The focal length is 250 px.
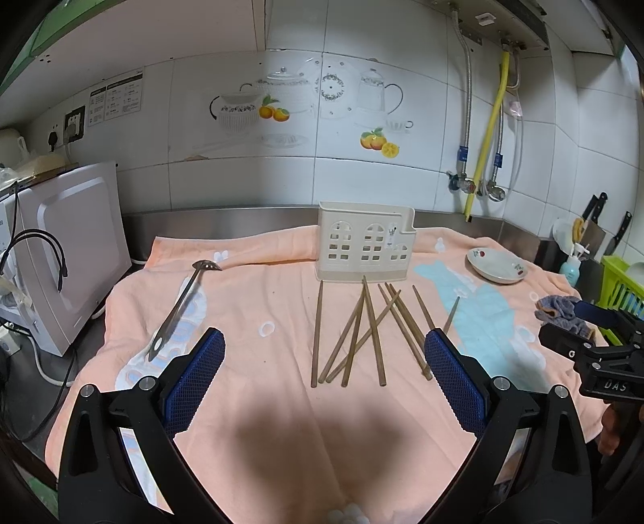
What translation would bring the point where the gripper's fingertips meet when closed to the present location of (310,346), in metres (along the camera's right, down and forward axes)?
(-0.018, 0.079, 0.186)

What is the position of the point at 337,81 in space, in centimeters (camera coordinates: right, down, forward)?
(2.7, -38.4, 43.0)

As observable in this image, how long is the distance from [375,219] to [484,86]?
1.886ft

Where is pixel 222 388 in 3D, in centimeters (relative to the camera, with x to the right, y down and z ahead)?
(-11.5, 14.4, 23.7)

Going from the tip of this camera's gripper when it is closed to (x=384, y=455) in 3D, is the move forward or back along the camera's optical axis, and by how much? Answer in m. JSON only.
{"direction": "forward", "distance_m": 0.050}

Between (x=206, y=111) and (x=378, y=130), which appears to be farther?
(x=378, y=130)

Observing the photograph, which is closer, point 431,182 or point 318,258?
point 318,258

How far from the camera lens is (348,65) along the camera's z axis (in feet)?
1.36

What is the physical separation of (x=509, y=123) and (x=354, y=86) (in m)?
0.52

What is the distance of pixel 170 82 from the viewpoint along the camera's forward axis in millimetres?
348

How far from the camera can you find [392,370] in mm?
285

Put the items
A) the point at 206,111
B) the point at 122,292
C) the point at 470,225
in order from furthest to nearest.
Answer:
the point at 470,225, the point at 206,111, the point at 122,292

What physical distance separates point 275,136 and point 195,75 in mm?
238

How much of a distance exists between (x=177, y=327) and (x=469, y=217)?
749 mm

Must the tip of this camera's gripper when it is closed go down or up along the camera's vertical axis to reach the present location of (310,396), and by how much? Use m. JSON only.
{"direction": "down", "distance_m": 0.115}

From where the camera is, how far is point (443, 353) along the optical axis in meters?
0.09

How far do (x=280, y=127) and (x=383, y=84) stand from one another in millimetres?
257

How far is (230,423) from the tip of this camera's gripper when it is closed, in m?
0.17

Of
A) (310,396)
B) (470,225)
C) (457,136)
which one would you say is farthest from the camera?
(470,225)

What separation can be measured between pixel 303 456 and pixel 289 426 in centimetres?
3.7

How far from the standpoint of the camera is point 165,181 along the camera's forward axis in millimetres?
447

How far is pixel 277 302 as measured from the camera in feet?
1.31

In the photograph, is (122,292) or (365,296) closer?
(122,292)

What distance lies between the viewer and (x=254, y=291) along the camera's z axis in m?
0.42

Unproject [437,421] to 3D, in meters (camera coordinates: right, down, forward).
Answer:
(0.126, 0.178, 0.213)

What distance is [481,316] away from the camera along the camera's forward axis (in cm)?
38.9

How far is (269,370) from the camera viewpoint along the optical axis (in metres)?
0.27
